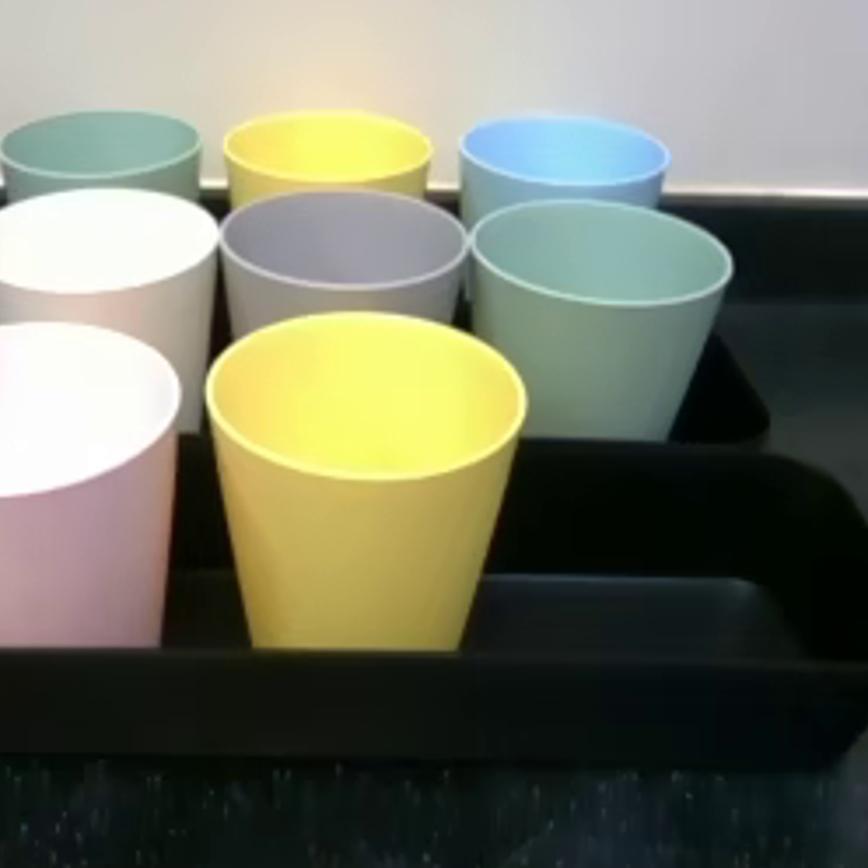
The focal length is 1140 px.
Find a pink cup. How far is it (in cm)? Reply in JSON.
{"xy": [8, 428], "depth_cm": 29.3}
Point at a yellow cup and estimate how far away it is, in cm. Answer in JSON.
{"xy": [365, 404], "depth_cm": 30.3}
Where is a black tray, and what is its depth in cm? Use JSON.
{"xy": [701, 631], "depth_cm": 32.4}
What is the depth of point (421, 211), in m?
0.359
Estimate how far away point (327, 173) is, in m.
0.446
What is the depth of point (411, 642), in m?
0.272
